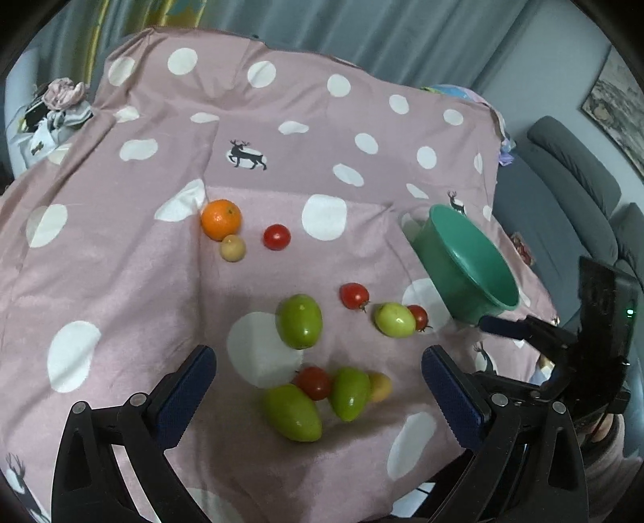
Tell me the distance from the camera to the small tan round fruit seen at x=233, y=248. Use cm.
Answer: 22.9
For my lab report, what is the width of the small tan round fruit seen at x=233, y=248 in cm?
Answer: 2.6
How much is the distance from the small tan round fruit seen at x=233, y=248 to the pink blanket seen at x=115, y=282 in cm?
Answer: 12.3
